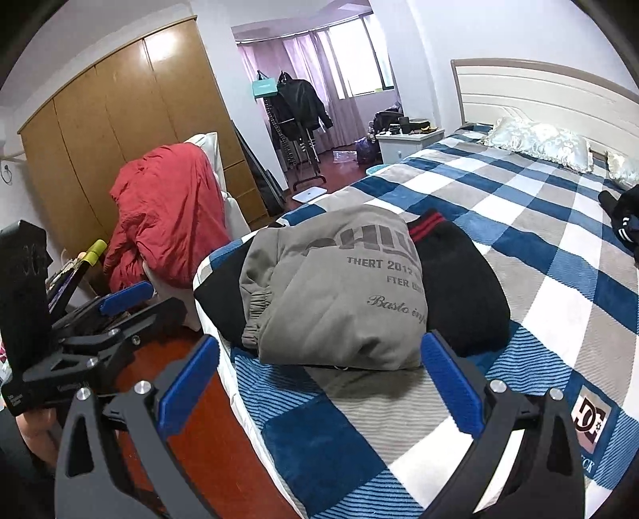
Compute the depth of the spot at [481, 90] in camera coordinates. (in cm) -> About 99.7 centimeters
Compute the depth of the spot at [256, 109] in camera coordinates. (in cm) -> About 180.1 centimeters
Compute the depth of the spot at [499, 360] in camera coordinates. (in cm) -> About 28.2 centimeters
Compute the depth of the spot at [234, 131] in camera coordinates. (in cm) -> About 154.8 centimeters
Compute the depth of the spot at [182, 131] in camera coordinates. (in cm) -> About 131.7 centimeters
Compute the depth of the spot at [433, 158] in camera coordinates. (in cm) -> About 91.9 centimeters
